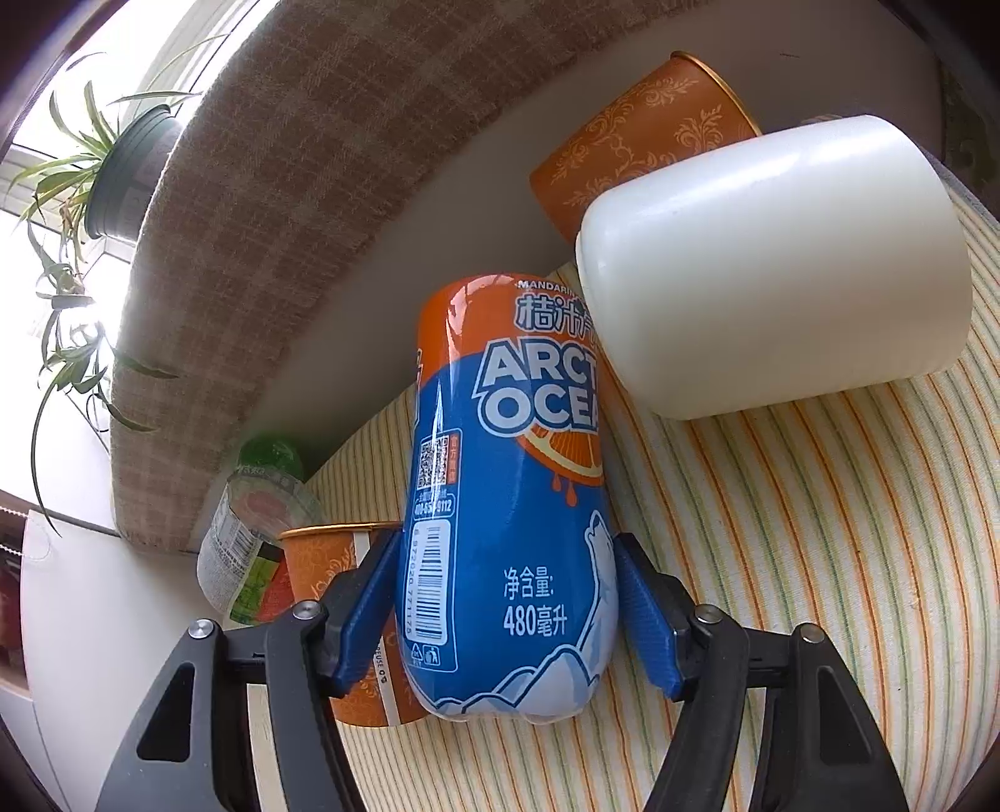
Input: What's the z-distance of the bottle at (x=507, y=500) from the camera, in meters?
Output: 0.089 m
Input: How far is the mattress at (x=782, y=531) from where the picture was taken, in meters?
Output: 0.091 m
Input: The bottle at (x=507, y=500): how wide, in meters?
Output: 0.054 m
